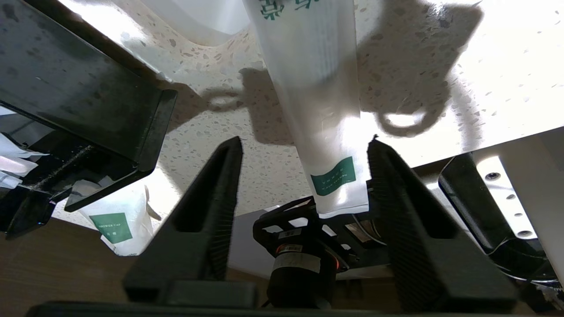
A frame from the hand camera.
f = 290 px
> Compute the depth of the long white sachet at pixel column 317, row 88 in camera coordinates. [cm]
11.7cm.
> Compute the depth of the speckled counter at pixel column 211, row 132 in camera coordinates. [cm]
17.0cm.
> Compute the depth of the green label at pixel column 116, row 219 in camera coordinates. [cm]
23.5cm.
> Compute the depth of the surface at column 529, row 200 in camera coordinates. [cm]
19.7cm.
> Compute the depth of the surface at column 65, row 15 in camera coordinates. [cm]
11.4cm.
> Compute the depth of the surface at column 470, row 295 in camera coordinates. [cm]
6.6cm.
